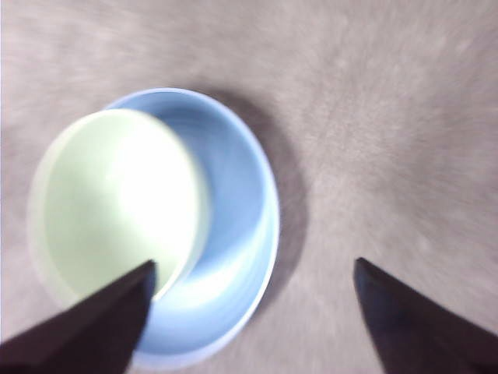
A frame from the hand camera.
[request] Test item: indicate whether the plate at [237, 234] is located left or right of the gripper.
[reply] Left, no doubt.
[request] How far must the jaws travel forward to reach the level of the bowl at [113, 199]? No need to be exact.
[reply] Around 14 cm forward.
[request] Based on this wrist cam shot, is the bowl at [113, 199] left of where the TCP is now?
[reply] yes
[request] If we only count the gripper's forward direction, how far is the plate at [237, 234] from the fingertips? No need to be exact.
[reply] Roughly 11 cm.
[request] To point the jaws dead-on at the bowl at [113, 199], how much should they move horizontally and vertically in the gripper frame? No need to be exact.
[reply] You'd move 11 cm left and 3 cm down.
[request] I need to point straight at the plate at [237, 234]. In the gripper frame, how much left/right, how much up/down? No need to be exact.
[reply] Go 1 cm left and 4 cm down.
